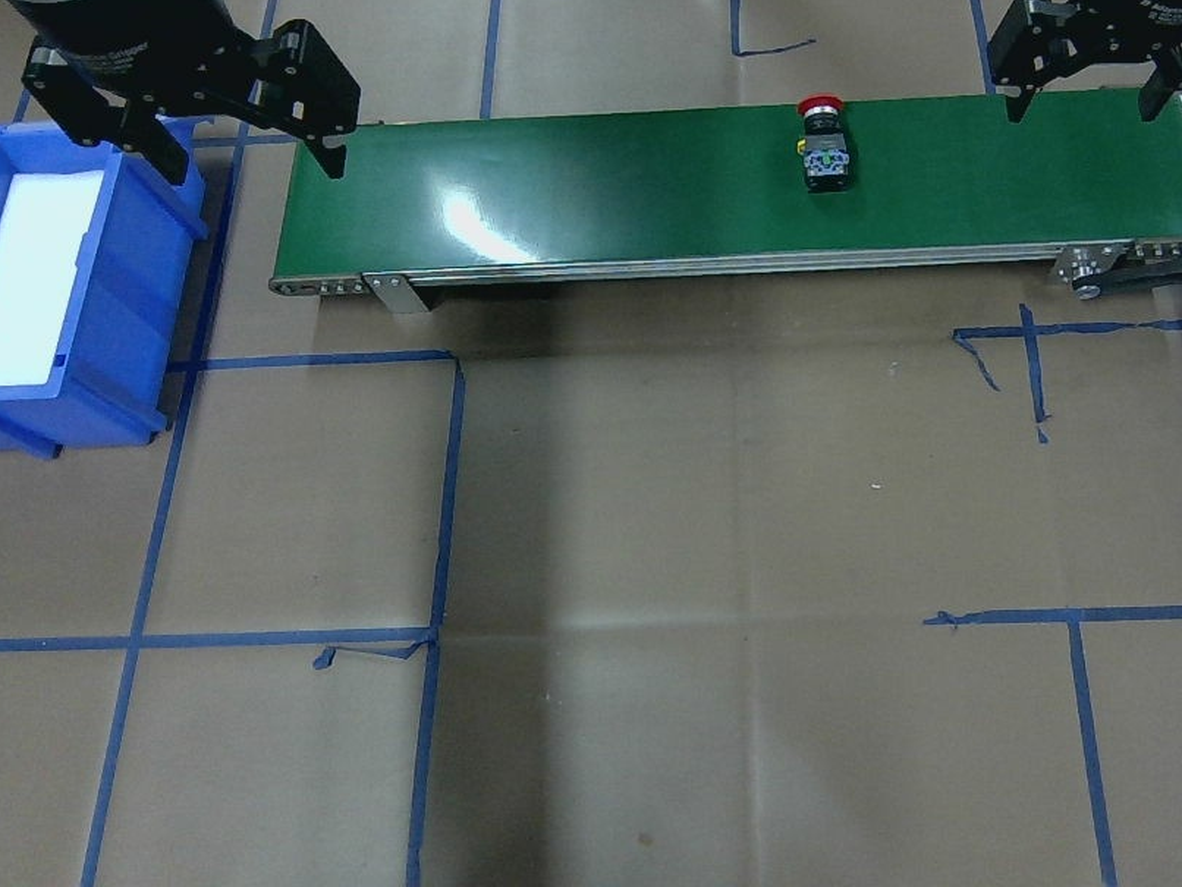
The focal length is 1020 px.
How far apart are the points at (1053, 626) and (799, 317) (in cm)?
32.3
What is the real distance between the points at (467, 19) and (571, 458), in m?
0.495
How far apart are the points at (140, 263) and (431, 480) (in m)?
0.309
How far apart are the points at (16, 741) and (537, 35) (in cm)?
75.7
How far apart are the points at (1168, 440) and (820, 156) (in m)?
0.365
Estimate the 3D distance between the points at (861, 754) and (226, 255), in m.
0.708
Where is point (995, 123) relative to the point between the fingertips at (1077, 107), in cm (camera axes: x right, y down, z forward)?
-0.8, -3.0, 17.9
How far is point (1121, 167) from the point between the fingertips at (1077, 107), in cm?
18.7
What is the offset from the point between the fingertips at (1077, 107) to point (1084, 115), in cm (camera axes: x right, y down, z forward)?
6.8, -3.7, 17.7
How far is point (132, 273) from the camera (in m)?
0.851
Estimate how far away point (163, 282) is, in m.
0.900
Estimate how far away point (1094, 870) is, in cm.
70.6
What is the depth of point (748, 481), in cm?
83.2
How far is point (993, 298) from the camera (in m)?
0.892
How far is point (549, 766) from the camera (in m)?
0.750
